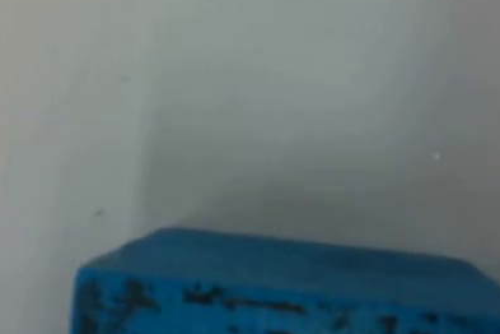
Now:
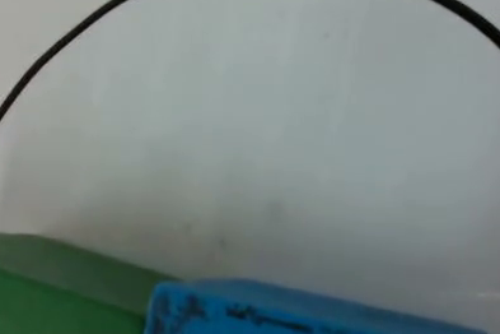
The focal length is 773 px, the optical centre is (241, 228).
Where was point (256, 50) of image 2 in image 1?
out of view
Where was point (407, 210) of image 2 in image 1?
out of view
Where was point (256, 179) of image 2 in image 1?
out of view
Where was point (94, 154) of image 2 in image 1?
out of view
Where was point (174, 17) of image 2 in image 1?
out of view
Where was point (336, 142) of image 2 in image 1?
out of view
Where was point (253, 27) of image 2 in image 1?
out of view
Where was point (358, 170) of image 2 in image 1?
out of view
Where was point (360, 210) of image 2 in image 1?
out of view
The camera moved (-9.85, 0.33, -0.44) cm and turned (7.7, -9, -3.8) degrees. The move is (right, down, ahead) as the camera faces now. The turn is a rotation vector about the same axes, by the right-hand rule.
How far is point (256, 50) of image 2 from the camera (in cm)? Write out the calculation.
Match in image 1: out of view, so can't triangulate
Depth ≈ 16.6 cm
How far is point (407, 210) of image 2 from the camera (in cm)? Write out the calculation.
Match in image 1: out of view, so can't triangulate
Depth ≈ 15.5 cm
